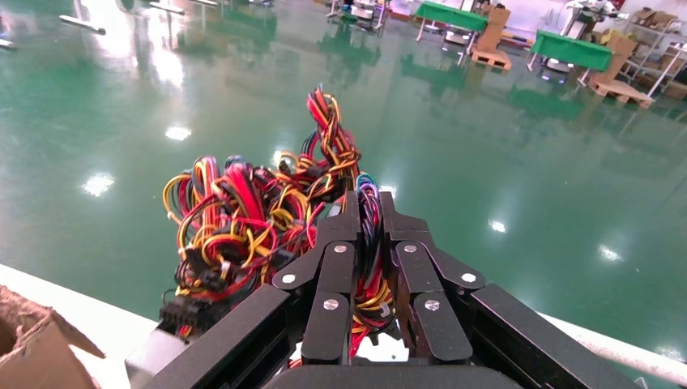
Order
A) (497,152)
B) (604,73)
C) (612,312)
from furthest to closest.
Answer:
(604,73) > (497,152) > (612,312)

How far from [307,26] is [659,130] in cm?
464.8

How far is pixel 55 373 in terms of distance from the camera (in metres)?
0.339

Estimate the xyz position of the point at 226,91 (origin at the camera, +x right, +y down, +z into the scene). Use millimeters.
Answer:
(-978, -871, 2882)

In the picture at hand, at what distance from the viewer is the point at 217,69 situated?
3.204 m

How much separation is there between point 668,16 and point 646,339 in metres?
6.557

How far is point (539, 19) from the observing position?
623.5 cm

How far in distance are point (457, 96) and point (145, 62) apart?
3045 mm

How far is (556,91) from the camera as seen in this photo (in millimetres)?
4749

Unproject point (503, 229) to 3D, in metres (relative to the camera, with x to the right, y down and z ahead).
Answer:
(0.976, 0.194, 2.185)

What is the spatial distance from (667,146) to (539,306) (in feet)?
11.596

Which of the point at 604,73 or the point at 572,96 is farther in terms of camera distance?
the point at 604,73

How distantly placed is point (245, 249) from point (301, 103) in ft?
9.446

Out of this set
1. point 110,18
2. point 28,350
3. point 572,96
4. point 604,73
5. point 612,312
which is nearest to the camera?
point 28,350

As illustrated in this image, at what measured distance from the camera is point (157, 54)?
319.9 cm

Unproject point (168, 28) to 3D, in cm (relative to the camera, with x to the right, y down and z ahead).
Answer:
(-190.4, -181.7, 375.2)

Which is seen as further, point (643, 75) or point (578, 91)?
point (643, 75)

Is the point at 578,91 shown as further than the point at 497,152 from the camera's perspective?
Yes

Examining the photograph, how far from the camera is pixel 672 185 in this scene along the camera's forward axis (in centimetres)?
311.3

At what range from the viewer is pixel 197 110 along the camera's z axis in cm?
257.5

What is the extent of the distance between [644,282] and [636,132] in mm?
2883

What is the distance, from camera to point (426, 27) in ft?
19.665

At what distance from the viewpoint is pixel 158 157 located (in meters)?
2.088
